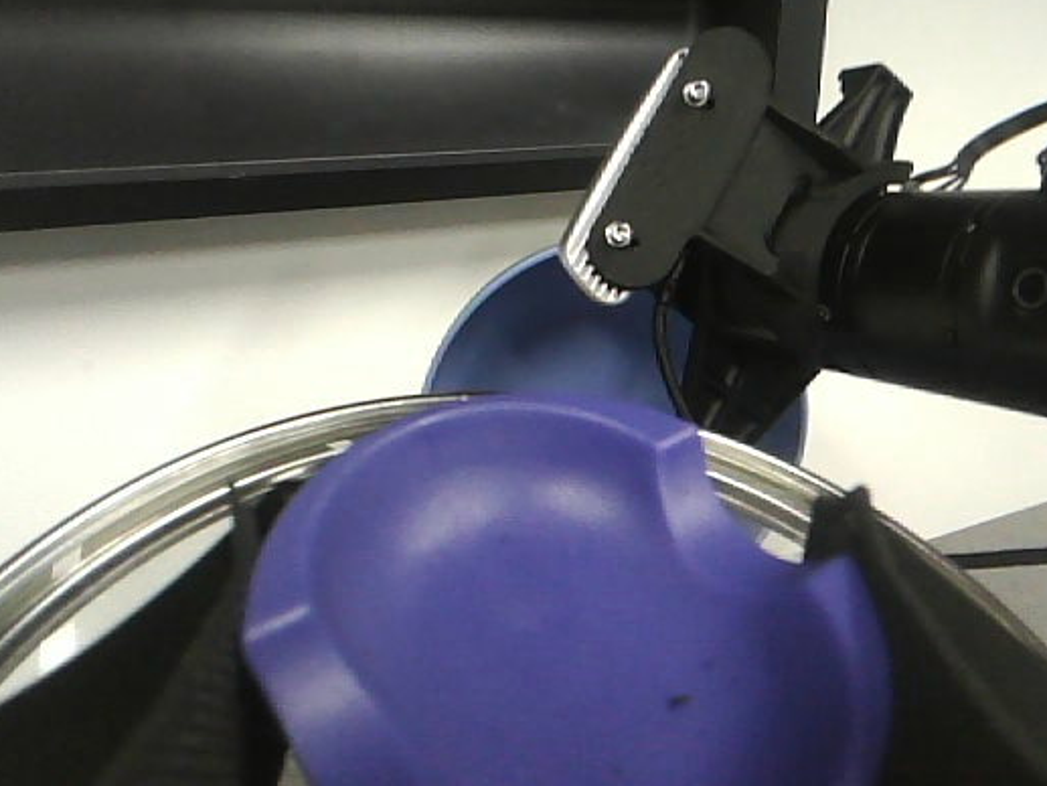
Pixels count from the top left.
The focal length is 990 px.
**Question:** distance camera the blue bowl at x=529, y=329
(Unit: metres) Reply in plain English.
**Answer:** Around 0.386 m.

